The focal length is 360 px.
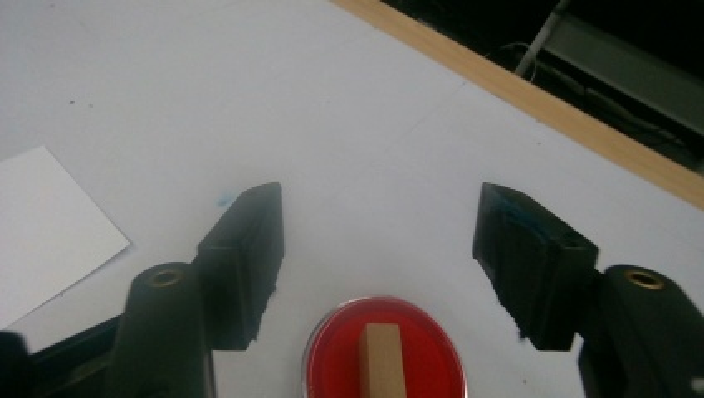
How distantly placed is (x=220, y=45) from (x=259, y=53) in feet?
0.12

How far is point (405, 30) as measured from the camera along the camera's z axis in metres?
0.44

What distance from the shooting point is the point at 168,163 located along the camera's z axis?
23.6cm

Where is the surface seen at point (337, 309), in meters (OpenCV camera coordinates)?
(-0.006, 0.055, 0.183)

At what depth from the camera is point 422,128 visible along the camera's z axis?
0.997 feet

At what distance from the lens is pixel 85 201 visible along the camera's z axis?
208 millimetres

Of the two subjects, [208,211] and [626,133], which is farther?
[626,133]

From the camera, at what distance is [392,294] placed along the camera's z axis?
20.9 cm

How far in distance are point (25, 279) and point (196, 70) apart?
19.3 cm

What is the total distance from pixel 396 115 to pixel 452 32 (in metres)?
1.59

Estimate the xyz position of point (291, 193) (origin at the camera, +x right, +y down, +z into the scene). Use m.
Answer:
(-0.039, -0.005, 0.239)

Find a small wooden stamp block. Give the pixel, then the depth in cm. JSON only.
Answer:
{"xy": [382, 359], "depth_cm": 14.9}

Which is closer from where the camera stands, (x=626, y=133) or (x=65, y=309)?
(x=65, y=309)

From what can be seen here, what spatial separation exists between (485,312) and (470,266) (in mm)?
30

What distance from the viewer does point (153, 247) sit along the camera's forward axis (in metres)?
0.20

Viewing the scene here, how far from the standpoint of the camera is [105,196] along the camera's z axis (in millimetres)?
213

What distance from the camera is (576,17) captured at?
1285 mm

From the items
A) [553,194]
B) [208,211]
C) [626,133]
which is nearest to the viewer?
[208,211]
